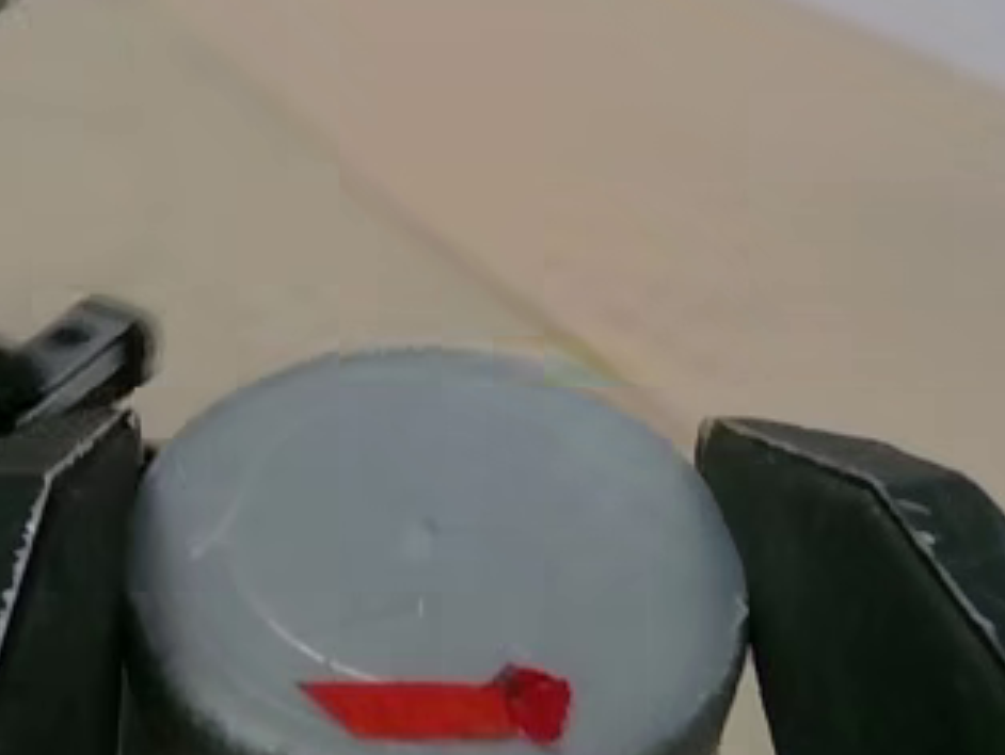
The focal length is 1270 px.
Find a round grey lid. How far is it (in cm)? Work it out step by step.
Pixel: (424, 529)
Endpoints: (136, 619), (744, 619)
Span in pixels = 744 - 136 = 608 px
True span ≈ 4.2 cm
Depth = focal length × true span / span in pixels = 1270 × 4.2 / 608 = 8.8 cm
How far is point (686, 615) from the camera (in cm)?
8.7
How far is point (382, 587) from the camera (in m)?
0.088
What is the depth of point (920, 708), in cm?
7.0
